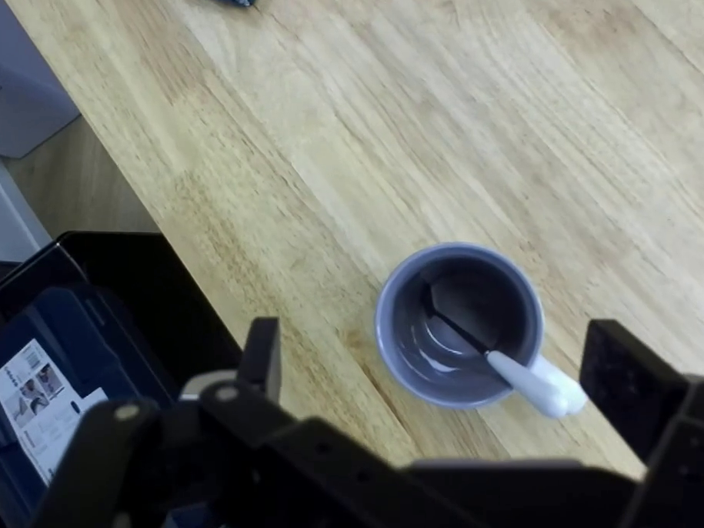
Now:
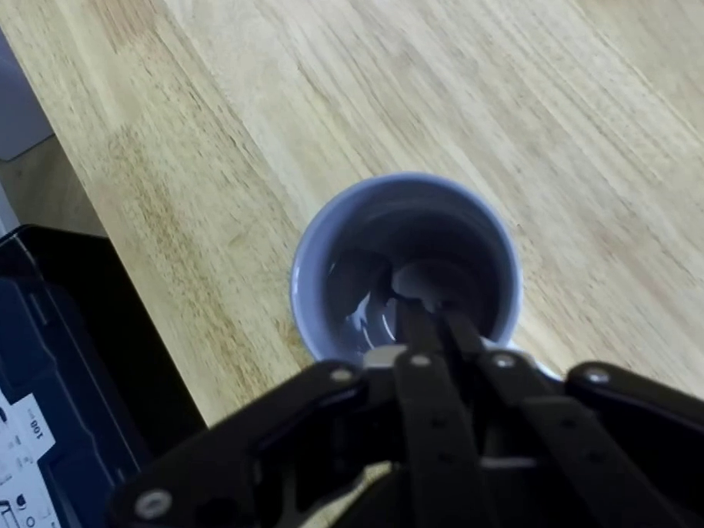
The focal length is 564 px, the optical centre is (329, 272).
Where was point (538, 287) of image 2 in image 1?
[547, 291]
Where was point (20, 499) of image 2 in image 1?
hidden
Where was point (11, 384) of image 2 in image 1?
[80, 380]
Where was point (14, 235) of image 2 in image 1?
[57, 243]
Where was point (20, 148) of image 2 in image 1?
[30, 145]
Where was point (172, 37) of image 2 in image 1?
[221, 89]
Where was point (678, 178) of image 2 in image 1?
[653, 199]
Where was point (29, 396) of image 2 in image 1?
[98, 390]
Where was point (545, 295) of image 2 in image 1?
[552, 297]
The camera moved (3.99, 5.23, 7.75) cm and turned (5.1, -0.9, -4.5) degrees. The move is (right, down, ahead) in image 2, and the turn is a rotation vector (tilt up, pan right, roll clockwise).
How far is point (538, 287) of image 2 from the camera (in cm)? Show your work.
Same point in image 1: (547, 291)
Lens distortion: small
With the camera's turn undone = (547, 291) rotated by (-5.1, 0.9, 4.5) degrees = (555, 359)
Shift in y = 359 − 287 = 72 px
Pixels from centre = 359 − 272 = 87 px
Depth = (focal length × move down − pixels from centre × move ahead) / shift = (564 × 5.23 − 87 × 7.75) / 72 = (2949.72 − 674.25) / 72 = 2275.47 / 72 = 31.6 cm
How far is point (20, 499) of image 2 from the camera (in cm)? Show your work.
Same point in image 1: hidden, so can't triangulate
Depth by eye ≈ 63.3 cm
